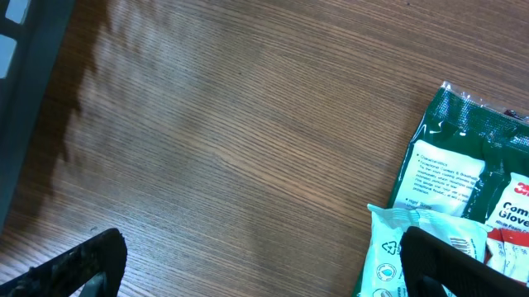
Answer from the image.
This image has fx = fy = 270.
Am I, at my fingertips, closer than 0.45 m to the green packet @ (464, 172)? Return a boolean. True
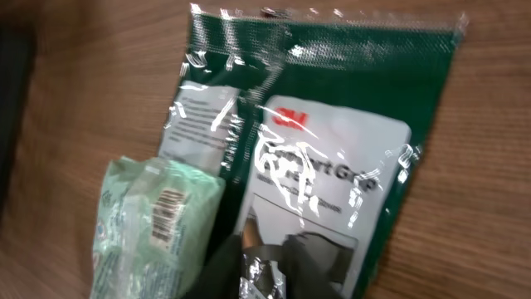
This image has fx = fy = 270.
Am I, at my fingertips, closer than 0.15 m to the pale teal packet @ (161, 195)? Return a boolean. True
